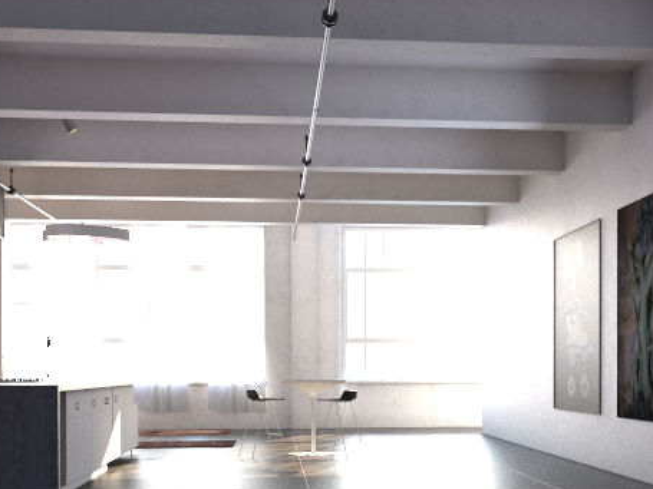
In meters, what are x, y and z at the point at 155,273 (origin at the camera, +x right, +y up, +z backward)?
(-3.08, -0.54, -23.53)

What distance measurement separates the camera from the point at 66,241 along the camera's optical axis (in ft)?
52.7

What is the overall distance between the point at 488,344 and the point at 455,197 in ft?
11.3

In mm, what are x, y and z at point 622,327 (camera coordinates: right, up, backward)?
(2967, -823, -12574)

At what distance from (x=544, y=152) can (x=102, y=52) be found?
572cm

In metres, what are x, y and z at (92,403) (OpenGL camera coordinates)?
(-2.23, -1.53, -12.31)

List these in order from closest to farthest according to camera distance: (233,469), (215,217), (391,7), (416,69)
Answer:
(391,7), (416,69), (233,469), (215,217)

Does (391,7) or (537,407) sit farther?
(537,407)

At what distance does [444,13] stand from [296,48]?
113cm

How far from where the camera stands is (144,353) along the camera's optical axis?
23219mm

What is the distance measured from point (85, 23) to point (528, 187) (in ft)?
30.5

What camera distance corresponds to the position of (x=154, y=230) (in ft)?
77.4

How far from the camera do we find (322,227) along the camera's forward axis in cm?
2370

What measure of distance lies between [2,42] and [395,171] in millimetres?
5301

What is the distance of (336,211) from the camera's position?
20977 millimetres

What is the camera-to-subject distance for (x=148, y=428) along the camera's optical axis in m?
23.2

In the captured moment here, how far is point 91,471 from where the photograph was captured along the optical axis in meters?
12.1

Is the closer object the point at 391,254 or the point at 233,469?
the point at 233,469

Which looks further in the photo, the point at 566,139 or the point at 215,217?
the point at 215,217

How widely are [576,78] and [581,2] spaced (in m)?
2.97

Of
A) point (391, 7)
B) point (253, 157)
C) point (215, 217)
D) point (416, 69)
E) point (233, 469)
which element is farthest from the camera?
point (215, 217)

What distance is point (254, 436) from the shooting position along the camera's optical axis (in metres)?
20.5

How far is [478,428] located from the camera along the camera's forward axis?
23043 mm
